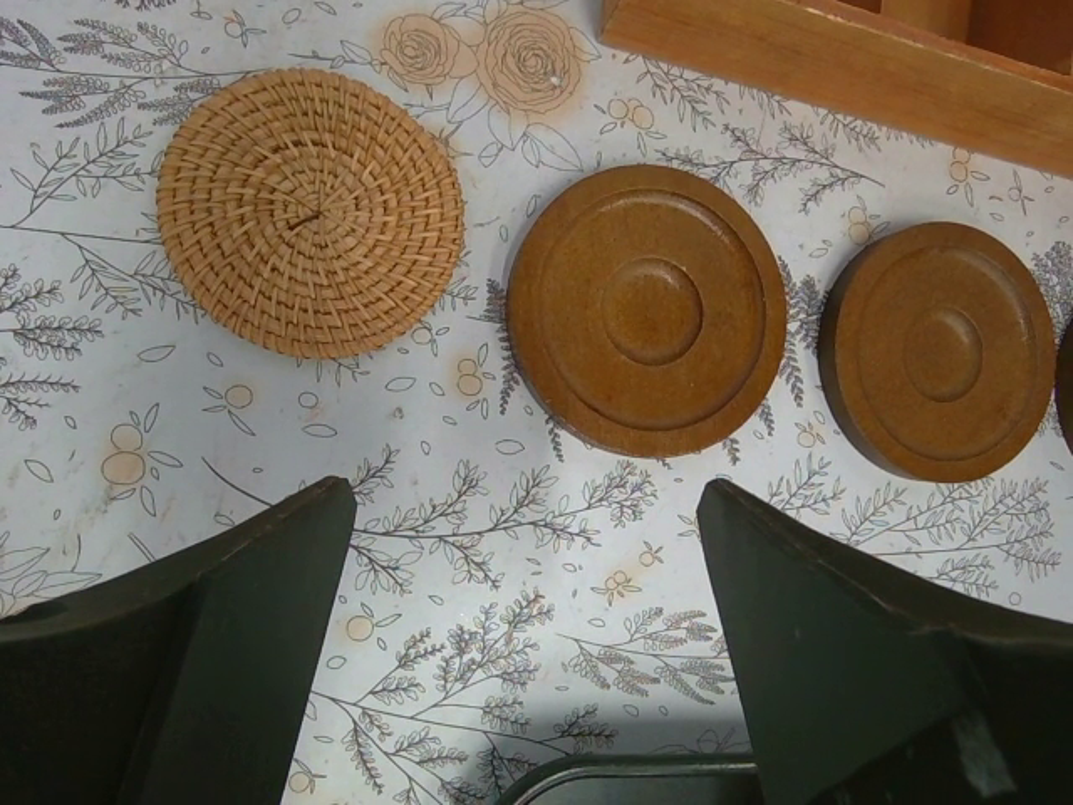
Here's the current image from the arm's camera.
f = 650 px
Measured across, the brown coaster at pixel column 646, row 301 comes to 0.108 metres.
In camera coordinates, the brown coaster at pixel column 646, row 301 has a depth of 0.245 metres.
The estimated width of the tan woven coaster at pixel column 311, row 202 is 0.097 metres.
The real-world distance between the brown coaster at pixel column 646, row 301 and the tan woven coaster at pixel column 311, row 202 is approximately 0.124 metres.
